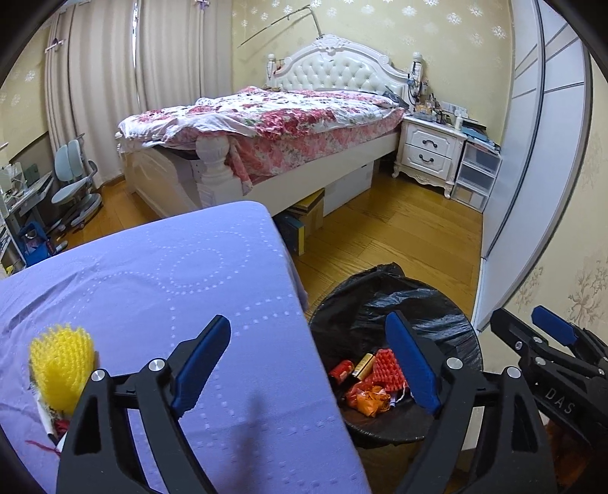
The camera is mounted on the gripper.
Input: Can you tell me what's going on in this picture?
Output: A black gripper with blue pads is over a table with a bluish-purple cloth and a bin lined with a black bag, in a bedroom with a floral-covered bed, a white nightstand and a wooden floor.
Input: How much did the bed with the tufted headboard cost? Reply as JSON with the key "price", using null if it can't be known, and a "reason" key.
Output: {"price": null, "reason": "The photo doesn't show what the bed cost."}
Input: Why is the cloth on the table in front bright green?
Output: The cloth isn't green; it's a bluish-purple color.
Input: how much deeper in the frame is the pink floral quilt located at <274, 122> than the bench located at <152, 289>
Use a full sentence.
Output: The distance from the camera to the pink floral quilt located at <274, 122> minus the distance to the bench located at <152, 289> comes out to 19 inches.
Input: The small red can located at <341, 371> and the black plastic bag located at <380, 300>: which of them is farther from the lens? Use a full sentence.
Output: In terms of distance to the camera, between the small red can located at <341, 371> and the black plastic bag located at <380, 300> the larger belongs to the black plastic bag.
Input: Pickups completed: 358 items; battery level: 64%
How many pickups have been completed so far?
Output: 358 items
